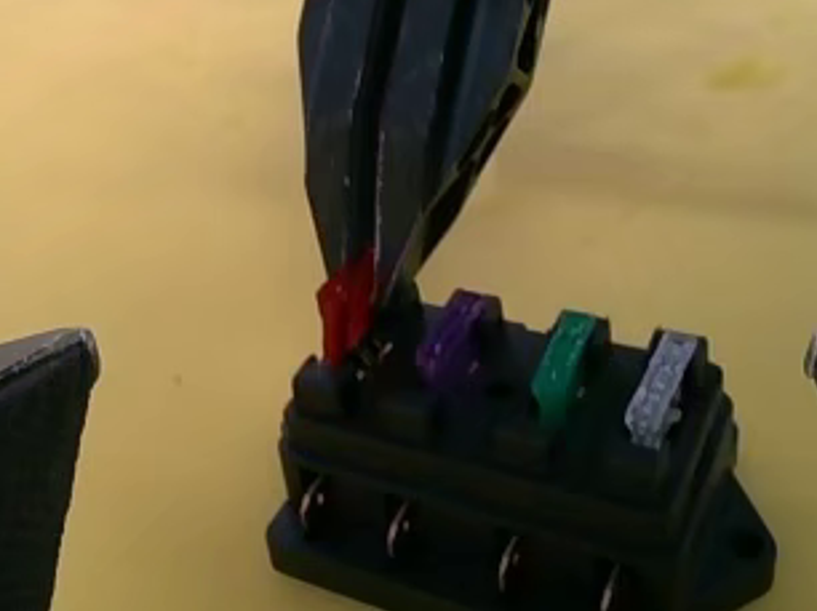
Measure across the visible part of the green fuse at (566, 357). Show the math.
True span ≈ 1.8 cm
Endpoints: (542, 419), (584, 315)
Apparent span = √((584 − 542)² + (419 − 315)²) = 112 px
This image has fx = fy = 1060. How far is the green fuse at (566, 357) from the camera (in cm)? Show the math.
Distance from the camera = focal length × true span / apparent span = 1060 × 1.8 / 112 = 17.0 cm
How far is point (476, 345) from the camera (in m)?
0.169
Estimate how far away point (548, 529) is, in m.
0.155
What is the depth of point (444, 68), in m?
0.153
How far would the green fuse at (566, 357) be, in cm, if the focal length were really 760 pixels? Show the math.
Distance from the camera = focal length × true span / apparent span = 760 × 1.8 / 112 = 12.2 cm
